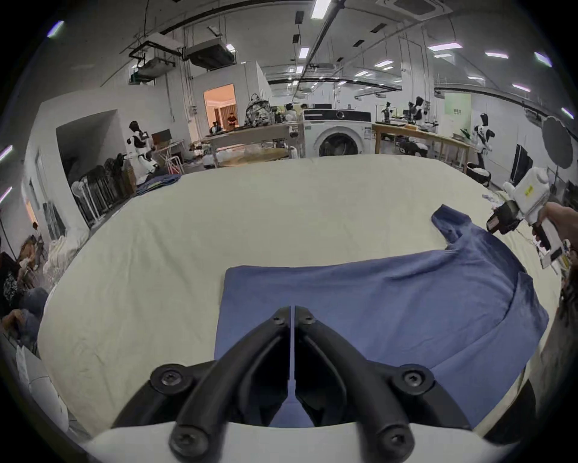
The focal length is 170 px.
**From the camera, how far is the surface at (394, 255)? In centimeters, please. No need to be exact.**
About 27 centimeters

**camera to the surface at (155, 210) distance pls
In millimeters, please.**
About 497 millimeters

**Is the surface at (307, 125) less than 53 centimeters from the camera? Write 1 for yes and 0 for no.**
0

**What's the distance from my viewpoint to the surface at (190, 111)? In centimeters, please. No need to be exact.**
About 417 centimeters

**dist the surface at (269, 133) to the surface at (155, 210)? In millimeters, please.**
About 1142 millimeters

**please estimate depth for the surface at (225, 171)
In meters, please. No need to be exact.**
About 0.78 meters

